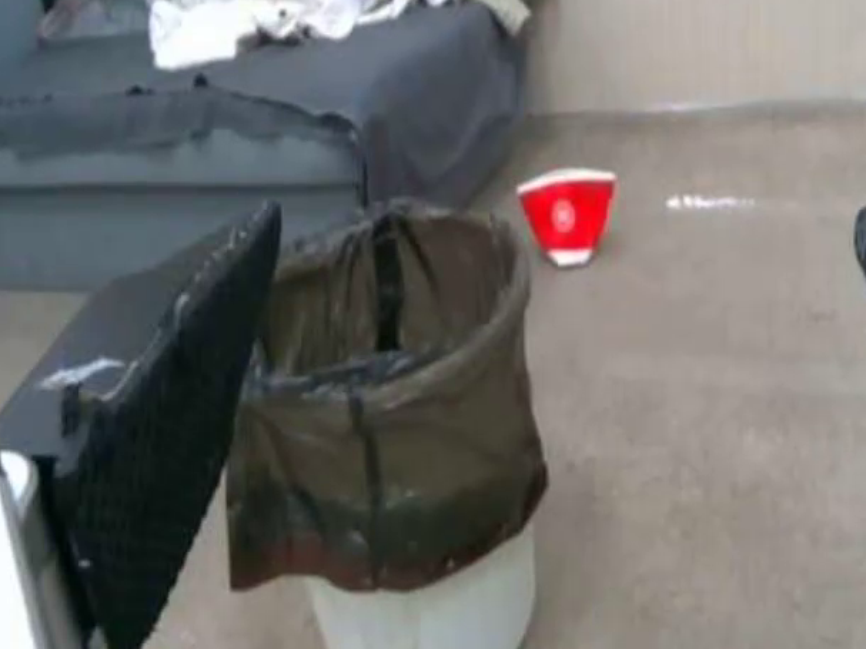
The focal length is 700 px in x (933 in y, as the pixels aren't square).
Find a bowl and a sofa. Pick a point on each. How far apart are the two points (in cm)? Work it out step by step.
Bowl: at (569, 216), depth ≈ 108.9 cm
Sofa: at (92, 107), depth ≈ 115.1 cm
Offset across the image ≈ 79.5 cm
Depth offset = 115.1 - 108.9 = 6.2 cm
Straight-line distance = sqrt(offset across the image^2 + depth offset^2) = sqrt(79.5^2 + 6.2^2) = 79.7 cm
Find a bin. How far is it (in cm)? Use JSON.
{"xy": [398, 434], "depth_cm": 45.8}
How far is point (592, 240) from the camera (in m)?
1.096
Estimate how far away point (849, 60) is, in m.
1.434
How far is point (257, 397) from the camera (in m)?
0.457
